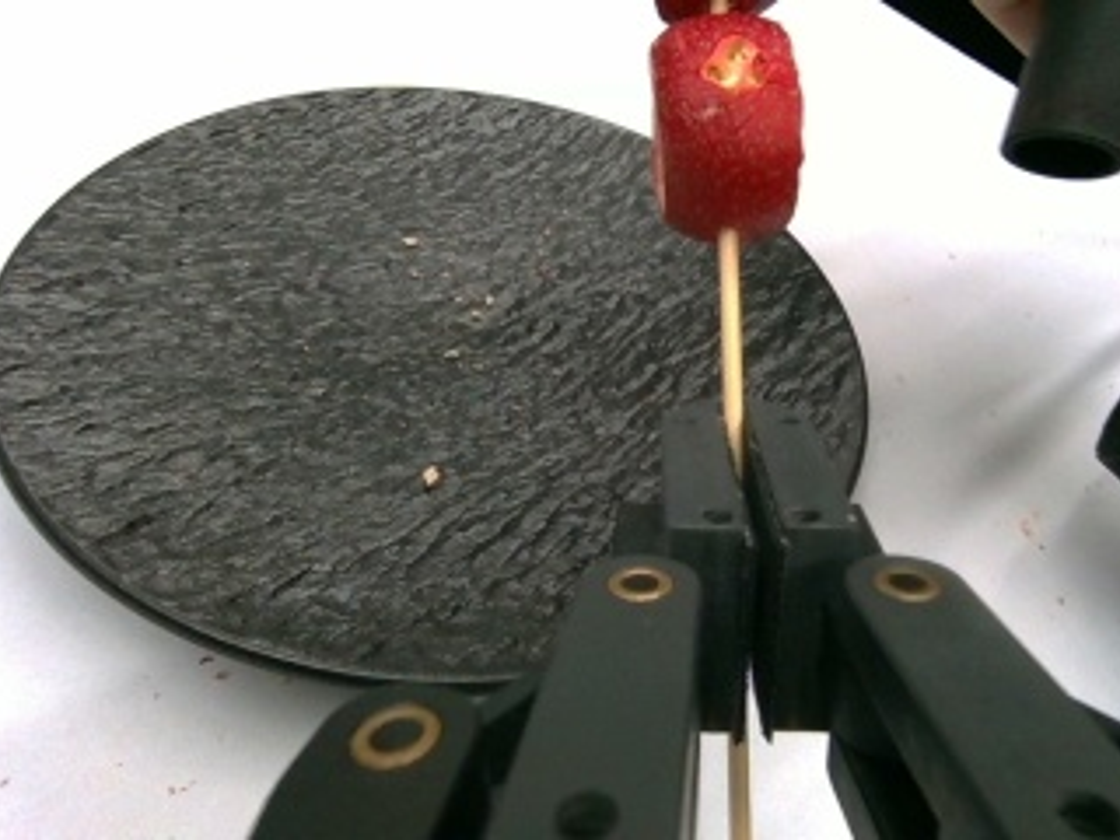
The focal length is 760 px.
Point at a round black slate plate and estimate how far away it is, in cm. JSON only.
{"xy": [365, 288], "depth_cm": 20.6}
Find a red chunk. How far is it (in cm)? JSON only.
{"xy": [726, 82], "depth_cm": 9.6}
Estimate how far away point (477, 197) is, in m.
0.240
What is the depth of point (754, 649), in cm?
8.5
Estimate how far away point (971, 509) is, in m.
0.216
